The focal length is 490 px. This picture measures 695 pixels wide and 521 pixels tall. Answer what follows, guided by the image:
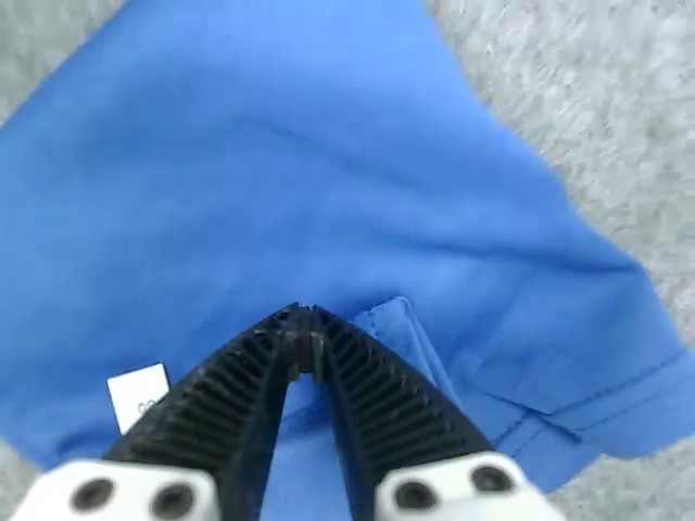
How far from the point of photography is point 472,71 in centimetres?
14.0

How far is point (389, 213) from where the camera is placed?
0.14 meters

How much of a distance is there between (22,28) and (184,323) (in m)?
0.09

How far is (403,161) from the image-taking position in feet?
0.45

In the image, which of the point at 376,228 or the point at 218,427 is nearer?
the point at 218,427

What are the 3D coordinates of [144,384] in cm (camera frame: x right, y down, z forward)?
(-5.7, 3.8, 14.4)

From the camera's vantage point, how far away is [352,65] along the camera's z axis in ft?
0.44

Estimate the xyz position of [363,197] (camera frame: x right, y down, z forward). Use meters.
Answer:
(0.006, -0.016, 0.142)

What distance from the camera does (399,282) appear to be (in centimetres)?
14.1

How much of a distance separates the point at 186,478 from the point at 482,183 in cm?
10.5

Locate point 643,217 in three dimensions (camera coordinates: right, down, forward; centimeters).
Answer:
(9.5, -1.1, 15.6)

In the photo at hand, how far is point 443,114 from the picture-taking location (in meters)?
0.14

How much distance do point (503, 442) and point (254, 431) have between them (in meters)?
0.09

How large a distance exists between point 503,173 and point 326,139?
0.165 ft

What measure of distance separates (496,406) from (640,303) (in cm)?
5.1

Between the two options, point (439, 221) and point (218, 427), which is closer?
point (218, 427)

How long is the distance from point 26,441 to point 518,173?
167 mm

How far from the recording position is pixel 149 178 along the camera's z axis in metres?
0.13

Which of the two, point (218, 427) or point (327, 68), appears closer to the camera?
point (218, 427)

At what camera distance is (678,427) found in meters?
0.14

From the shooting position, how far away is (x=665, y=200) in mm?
154
